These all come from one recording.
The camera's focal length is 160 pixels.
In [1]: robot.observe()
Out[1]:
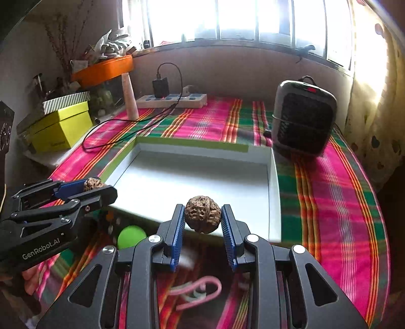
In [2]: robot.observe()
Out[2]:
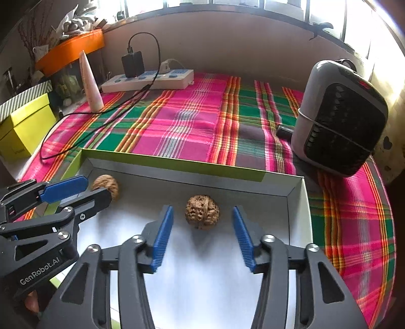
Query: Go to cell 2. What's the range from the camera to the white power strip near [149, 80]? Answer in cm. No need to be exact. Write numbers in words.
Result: twenty-nine centimetres
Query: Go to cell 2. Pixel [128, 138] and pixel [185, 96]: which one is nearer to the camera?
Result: pixel [128, 138]
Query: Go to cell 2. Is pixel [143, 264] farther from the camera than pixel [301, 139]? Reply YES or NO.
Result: NO
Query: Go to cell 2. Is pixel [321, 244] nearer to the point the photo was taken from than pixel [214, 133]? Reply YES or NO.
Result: YES
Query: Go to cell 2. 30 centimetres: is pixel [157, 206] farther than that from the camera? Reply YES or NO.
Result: NO
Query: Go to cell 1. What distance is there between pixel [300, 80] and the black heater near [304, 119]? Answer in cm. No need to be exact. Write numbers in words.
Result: nine centimetres
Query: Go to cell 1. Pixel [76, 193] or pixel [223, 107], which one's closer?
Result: pixel [76, 193]
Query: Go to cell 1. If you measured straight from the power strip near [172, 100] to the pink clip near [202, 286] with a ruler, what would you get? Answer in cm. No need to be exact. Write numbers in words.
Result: forty-seven centimetres
